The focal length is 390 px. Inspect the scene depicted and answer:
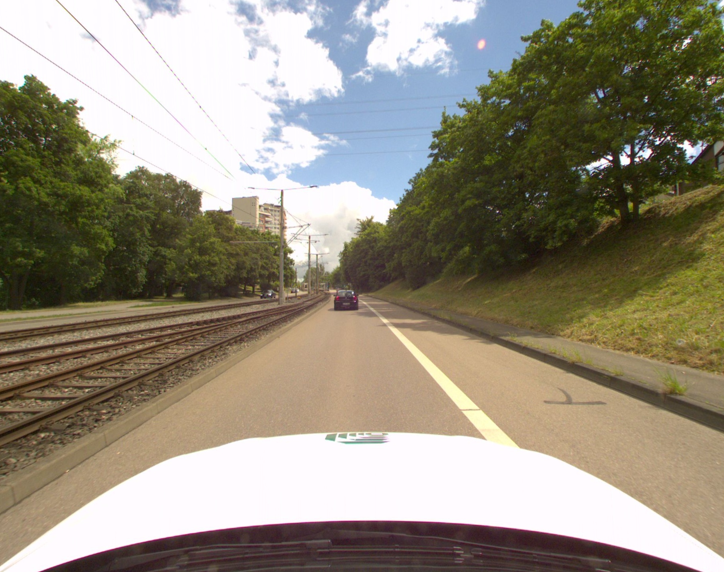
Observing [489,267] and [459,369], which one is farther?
[489,267]

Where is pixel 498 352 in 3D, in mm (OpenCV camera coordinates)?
(3136, 1508, 9031)

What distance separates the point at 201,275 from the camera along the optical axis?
43.1 meters

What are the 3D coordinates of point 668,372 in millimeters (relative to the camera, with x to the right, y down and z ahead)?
(4551, 1277, 5903)

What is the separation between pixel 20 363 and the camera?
24.1ft

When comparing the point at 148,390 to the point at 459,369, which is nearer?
the point at 148,390

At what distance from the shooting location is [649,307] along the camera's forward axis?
369 inches

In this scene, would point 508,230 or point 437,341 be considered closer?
point 437,341

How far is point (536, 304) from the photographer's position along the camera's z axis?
47.9 feet

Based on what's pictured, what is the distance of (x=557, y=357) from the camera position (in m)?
7.44

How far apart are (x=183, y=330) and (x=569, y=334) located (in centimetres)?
1297

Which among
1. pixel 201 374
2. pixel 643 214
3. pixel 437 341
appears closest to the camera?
pixel 201 374

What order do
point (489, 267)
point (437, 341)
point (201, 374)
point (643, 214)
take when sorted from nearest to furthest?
point (201, 374), point (437, 341), point (643, 214), point (489, 267)

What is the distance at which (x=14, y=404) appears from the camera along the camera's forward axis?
212 inches

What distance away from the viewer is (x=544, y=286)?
16.9 metres

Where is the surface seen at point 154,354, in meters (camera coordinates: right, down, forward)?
(-5.04, 1.65, 9.26)

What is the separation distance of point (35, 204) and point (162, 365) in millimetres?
26204

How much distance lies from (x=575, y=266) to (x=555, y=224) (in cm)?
205

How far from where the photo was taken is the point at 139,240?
42663 mm

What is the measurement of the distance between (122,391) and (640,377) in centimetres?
767

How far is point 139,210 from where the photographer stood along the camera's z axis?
4503cm

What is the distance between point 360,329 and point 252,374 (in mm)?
7785

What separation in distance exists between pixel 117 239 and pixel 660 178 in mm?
48581
